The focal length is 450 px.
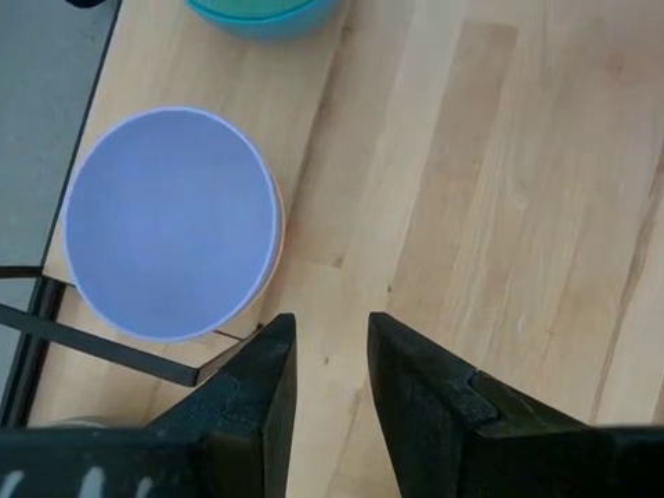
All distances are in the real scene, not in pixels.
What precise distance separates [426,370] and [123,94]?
391mm

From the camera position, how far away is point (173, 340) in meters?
0.262

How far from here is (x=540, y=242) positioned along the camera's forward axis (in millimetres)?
399

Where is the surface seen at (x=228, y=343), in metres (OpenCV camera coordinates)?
(-0.095, 0.087, 0.405)

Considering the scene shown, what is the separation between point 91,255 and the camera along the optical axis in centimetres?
28.9

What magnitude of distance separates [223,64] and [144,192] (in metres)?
0.139

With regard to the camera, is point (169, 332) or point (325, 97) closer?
point (169, 332)

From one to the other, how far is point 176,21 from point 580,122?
36.0cm

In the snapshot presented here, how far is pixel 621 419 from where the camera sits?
388 millimetres

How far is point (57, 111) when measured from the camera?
4.253 ft

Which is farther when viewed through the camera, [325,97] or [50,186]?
[50,186]

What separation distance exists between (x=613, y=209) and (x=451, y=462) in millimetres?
406

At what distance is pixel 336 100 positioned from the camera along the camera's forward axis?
413mm

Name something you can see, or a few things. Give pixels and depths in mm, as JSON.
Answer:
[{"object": "lavender bowl", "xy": [173, 220], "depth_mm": 317}]

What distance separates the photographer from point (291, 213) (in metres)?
0.409

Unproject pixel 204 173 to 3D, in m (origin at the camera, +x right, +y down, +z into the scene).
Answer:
(-0.090, -0.053, 0.310)

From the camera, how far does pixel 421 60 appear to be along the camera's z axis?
16.22 inches

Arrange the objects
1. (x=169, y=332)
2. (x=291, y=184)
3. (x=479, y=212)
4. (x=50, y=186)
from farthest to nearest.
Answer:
1. (x=50, y=186)
2. (x=479, y=212)
3. (x=291, y=184)
4. (x=169, y=332)
